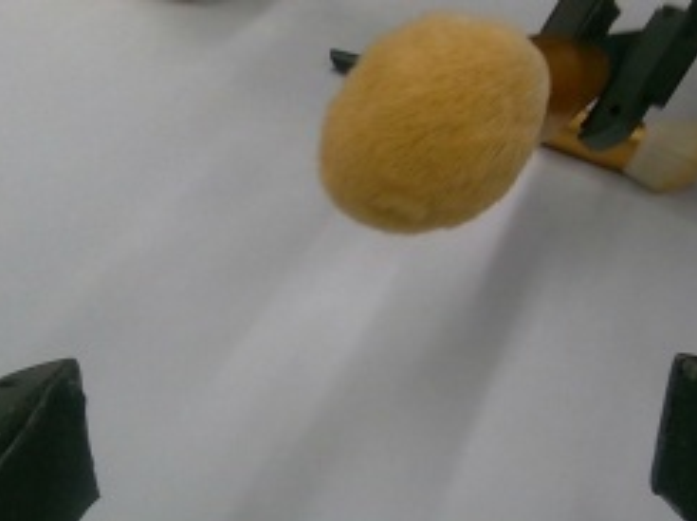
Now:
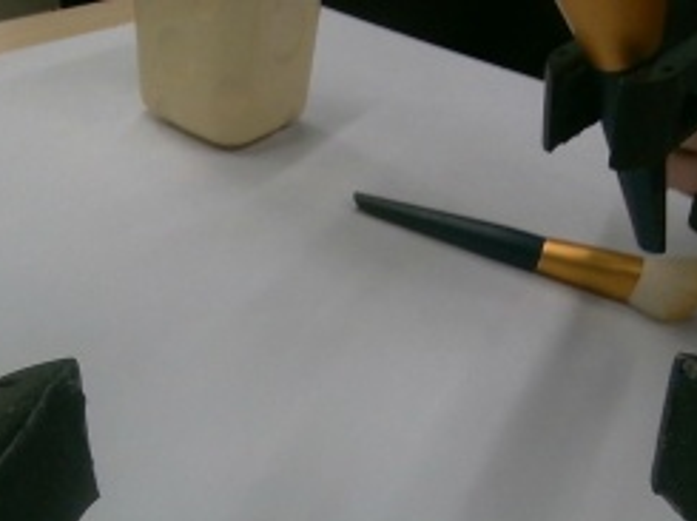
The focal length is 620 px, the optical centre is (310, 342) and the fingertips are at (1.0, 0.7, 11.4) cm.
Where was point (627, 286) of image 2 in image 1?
[624, 154]
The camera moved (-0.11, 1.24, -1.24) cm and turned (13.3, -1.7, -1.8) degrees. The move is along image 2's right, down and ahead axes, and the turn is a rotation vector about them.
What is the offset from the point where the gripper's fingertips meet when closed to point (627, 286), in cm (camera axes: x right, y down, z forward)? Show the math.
Same point in image 1: (624, 154)
Lens distortion: small
With the camera's turn undone = (624, 154) rotated by (-13.3, 1.7, 1.8) degrees = (638, 311)
Shift in y = 311 − 286 = 25 px
Pixels from centre = 311 − 342 = -31 px
Depth = (focal length × move down − pixels from centre × move ahead) ÷ shift = (620 × 1.24 − (-31) × (-1.24)) ÷ 25 = (768.8 − 38.44) ÷ 25 = 730.36 ÷ 25 = 29.2 cm
Right of the camera = (x − centre x) × depth ÷ focal length = (627 − 310) × 29.2 ÷ 620 = 14.9 cm
Down from the camera = (y − centre y) × depth ÷ focal length = (286 − 342) × 29.2 ÷ 620 = -2.6 cm
From the fingertips = (right, down, depth) − fingertips = (14.9, -2.6, 29.2) − (1.0, 0.7, 11.4) = (13.9, -3.3, 17.8) cm
Between the fingers? no
